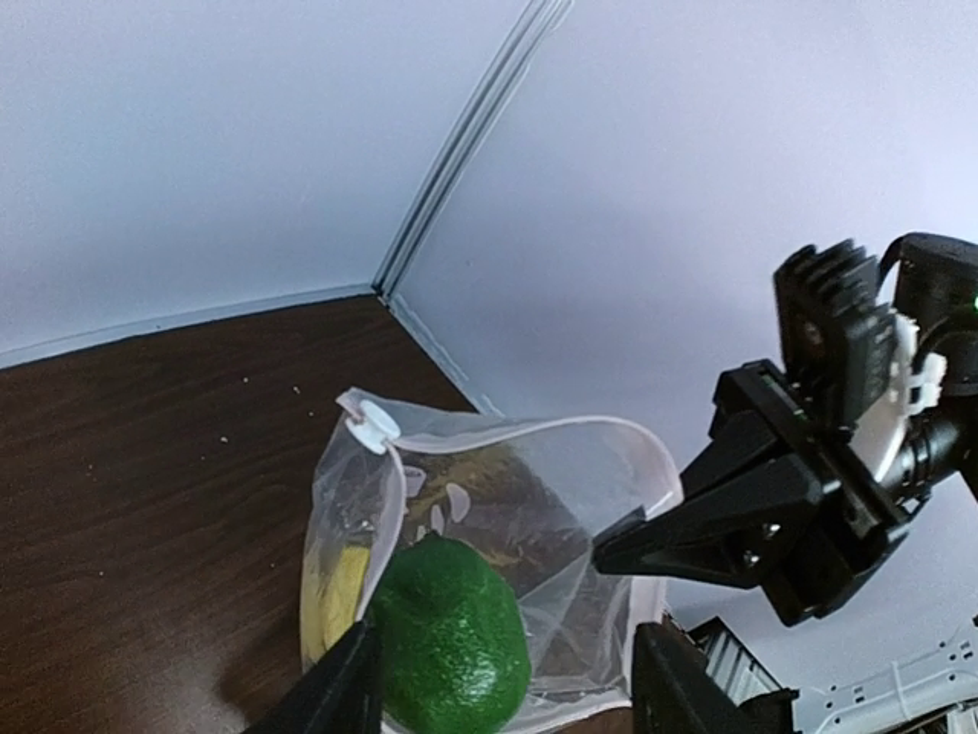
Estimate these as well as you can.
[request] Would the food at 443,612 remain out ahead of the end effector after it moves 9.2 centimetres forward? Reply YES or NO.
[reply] NO.
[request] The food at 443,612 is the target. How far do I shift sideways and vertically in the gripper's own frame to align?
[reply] Left by 22 millimetres and down by 57 millimetres.
